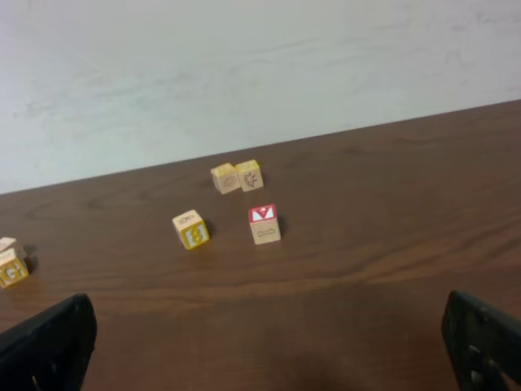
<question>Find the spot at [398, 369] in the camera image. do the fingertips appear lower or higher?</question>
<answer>higher</answer>
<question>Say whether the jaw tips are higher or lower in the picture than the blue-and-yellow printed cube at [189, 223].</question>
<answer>lower</answer>
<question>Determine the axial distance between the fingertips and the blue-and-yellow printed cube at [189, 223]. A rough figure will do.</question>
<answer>about 28 centimetres</answer>
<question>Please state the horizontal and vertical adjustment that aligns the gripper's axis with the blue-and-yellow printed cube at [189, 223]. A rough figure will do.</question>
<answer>left: 8 centimetres, then down: 12 centimetres</answer>
